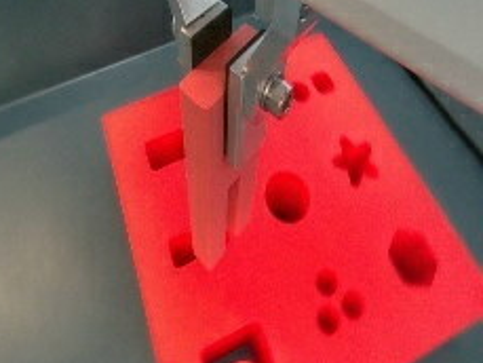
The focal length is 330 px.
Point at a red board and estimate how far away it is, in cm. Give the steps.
Position in the image: (344, 273)
Edge pixels: (144, 303), (430, 196)
Apparent size = √((430 − 144)² + (303 − 196)²) = 305 px
Actual size ≈ 23.0 cm
Depth = focal length × actual size / apparent size = 330 × 23.0 / 305 = 24.9 cm
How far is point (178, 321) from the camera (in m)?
0.220
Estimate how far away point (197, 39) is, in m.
0.124
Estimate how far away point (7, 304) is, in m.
0.273
